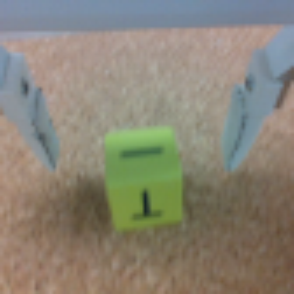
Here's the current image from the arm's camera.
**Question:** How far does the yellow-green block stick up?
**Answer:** I'd say 3.6 centimeters.

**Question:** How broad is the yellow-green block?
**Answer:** Maybe 3.3 centimeters.

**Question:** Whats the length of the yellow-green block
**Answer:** About 4.6 centimeters, I think.

